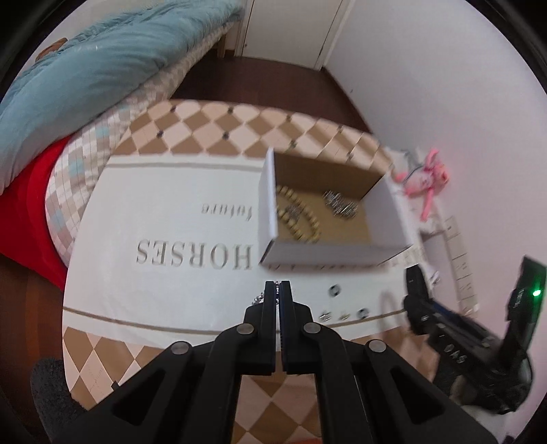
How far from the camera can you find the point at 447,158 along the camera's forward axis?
64.8 centimetres

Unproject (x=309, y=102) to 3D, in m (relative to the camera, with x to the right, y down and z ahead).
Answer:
(0.253, -0.949, 1.313)

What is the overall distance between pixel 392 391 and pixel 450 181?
0.97 m

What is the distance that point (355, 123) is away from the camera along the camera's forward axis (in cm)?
133.3

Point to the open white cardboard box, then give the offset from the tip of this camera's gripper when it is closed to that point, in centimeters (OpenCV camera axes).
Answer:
[328,254], offset (5.8, -1.0, 9.2)

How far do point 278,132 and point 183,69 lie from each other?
0.47m

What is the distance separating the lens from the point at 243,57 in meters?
1.55

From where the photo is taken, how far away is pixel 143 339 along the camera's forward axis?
17.2 centimetres

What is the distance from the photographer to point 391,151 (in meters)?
0.84

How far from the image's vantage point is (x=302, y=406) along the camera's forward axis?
17.7 centimetres

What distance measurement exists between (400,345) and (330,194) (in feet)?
0.84

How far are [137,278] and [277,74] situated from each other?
190.6 centimetres

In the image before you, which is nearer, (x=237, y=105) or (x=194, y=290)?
(x=194, y=290)

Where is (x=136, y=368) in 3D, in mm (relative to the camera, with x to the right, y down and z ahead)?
(-151, 148, 153)

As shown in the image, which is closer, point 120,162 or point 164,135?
point 120,162

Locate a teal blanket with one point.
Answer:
(85, 68)

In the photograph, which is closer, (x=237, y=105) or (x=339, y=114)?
(x=237, y=105)

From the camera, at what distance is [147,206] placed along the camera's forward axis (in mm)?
240

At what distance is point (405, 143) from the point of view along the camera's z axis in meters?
0.90
